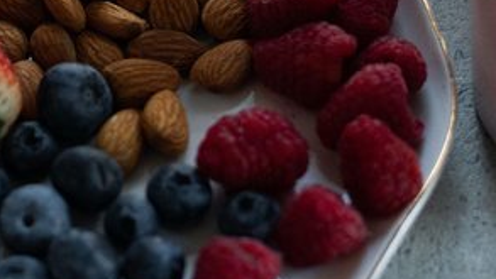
A grasp on the raspberry at (253, 151) requires a jaw opening of about 2.2 cm.
The distance between the camera and the raspberry at (253, 151) comes out to 61.3 cm.
